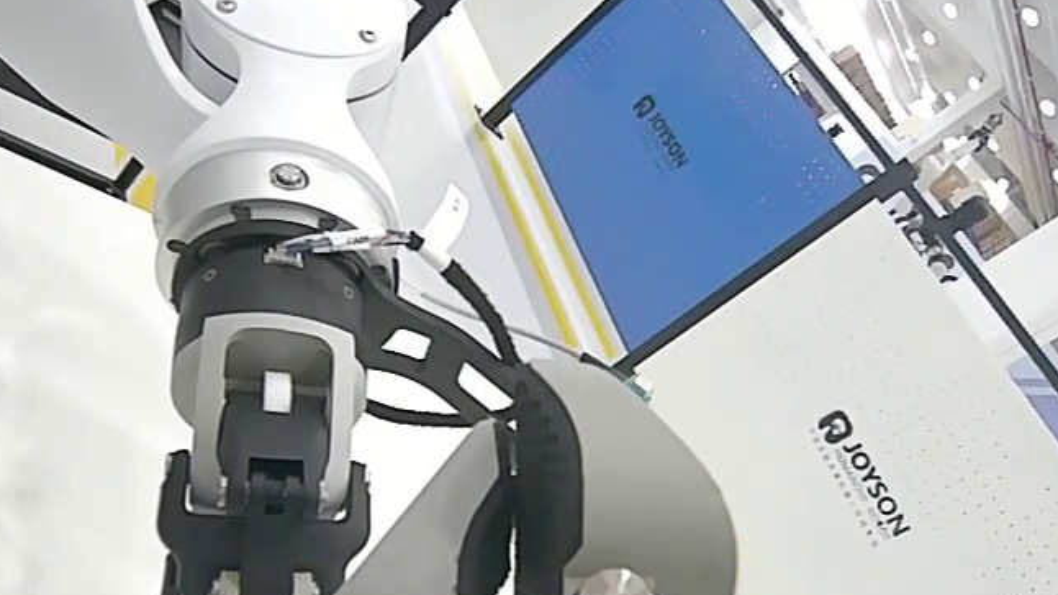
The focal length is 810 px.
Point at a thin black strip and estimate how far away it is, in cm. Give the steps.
Position in the image: (896, 176)
Opposite edges: (628, 352), (917, 169)
Size in pixels = √((917 − 628)² + (352 − 169)²) = 342 px
Real size ≈ 62.2 cm
Distance = focal length × real size ÷ size in pixels = 810 × 62.2 ÷ 342 = 147.3 cm
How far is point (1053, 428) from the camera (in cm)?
124.3
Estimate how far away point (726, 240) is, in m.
1.57
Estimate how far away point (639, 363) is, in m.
1.59
